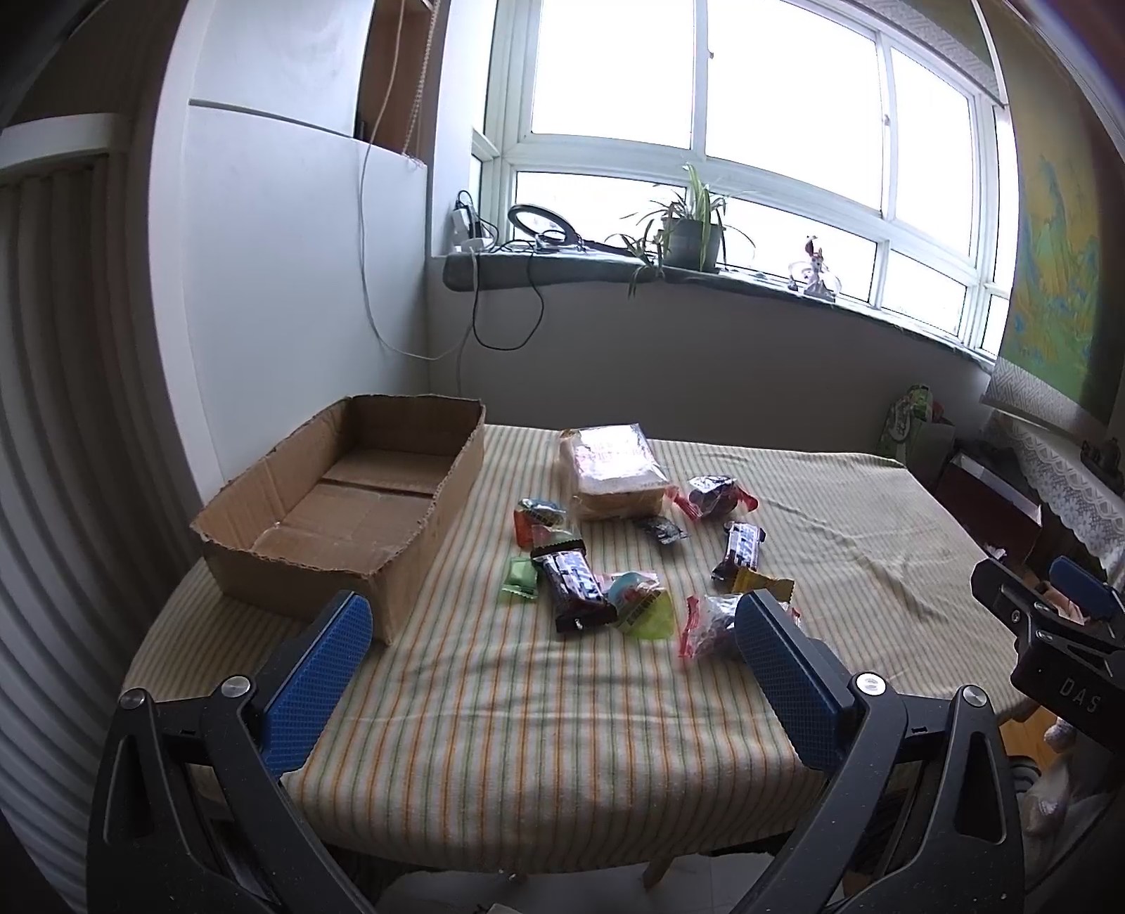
How wide does the hand have to open to take the bagged bread loaf?
1. 3.4 inches
2. 1.1 inches
3. 1.9 inches
4. 0.6 inches
-> 1
Which of these two is further from the camera: the empty cardboard box, the red-wrapped packet?
1. the empty cardboard box
2. the red-wrapped packet
-> 1
Between the bagged bread loaf and the green candy, which is nearer the lens?
1. the green candy
2. the bagged bread loaf
-> 1
